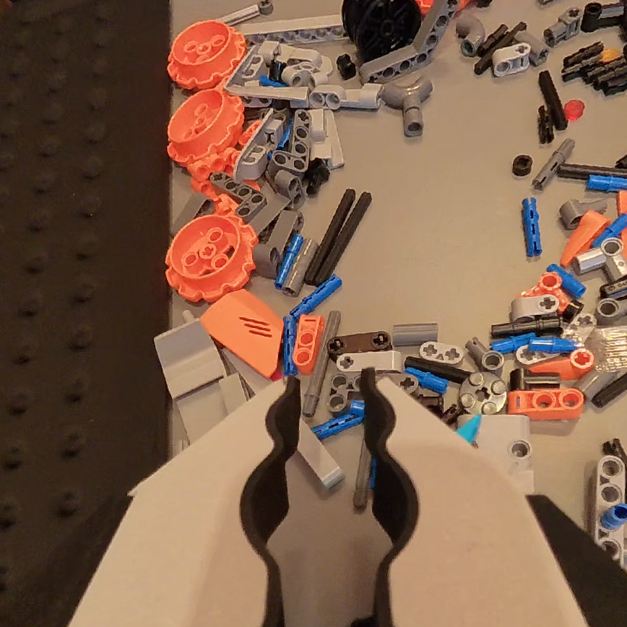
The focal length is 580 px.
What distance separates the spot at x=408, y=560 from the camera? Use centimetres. Somewhere near 7.5 centimetres.
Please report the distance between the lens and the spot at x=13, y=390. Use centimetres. The camera is 22.0 centimetres from the spot at x=13, y=390.
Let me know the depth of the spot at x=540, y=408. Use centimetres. The depth is 18.9 centimetres.
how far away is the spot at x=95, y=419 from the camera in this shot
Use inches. Its depth is about 8.1 inches.
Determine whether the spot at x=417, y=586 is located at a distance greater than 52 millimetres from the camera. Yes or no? Yes.
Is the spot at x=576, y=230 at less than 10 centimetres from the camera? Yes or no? No.
